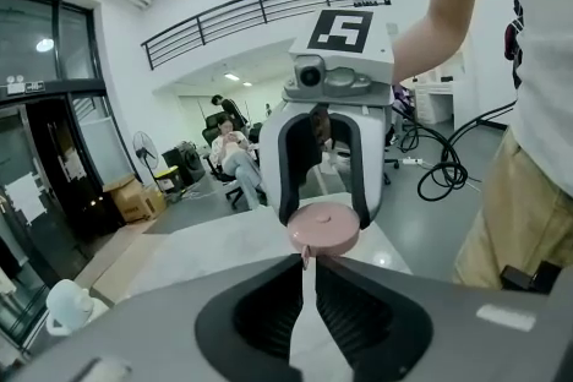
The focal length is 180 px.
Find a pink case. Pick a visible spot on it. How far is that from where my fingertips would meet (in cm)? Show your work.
Where the fingertips would meet: pixel (321, 251), depth ≈ 11.0 cm
Pink case: pixel (322, 225), depth ≈ 11.8 cm
Ahead = object depth − fingertip depth = 11.8 − 11.0 = 0.8 cm
Right of the fingertips ≈ 0.1 cm
Down from the fingertips ≈ -1.5 cm
Distance = √(ahead² + right² + down²) = √(0.8² + 0.1² + (-1.5)²) = 1.7 cm
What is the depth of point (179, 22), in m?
3.133
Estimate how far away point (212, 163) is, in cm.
214.9
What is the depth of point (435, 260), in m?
0.889
